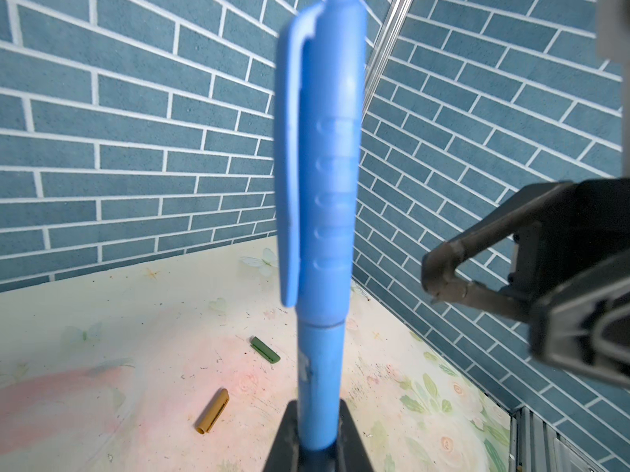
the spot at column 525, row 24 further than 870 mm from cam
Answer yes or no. No.
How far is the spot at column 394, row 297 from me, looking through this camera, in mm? 772
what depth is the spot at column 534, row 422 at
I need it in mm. 579
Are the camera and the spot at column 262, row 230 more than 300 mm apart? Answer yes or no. Yes.
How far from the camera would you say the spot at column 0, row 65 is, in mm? 281
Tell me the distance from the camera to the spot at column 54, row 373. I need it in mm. 314
